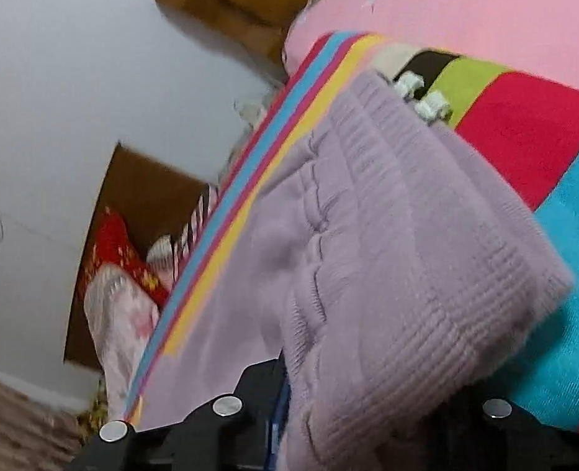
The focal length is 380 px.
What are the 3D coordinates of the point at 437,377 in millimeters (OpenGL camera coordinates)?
(26, -26, -62)

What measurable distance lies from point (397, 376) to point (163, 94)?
166.4 centimetres

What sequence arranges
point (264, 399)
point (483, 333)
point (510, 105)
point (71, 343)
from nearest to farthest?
1. point (483, 333)
2. point (264, 399)
3. point (510, 105)
4. point (71, 343)

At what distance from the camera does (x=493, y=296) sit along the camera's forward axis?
6.5 cm

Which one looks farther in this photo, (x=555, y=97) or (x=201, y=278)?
(x=201, y=278)

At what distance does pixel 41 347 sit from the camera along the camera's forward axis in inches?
81.67

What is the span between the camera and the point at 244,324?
10.03 inches

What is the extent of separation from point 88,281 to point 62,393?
4.385ft

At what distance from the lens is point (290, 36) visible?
115.2cm

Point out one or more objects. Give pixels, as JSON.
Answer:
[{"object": "pants", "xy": [390, 233]}]

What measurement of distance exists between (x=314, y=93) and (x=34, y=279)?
214.0cm

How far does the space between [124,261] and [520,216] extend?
1.66 m

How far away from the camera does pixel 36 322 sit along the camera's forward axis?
1.98 meters

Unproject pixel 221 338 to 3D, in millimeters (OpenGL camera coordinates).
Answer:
(-53, -77, -282)

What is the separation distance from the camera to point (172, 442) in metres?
0.07

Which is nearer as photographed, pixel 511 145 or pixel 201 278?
pixel 511 145

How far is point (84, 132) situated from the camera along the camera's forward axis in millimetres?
1514

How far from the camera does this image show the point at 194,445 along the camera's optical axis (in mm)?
68
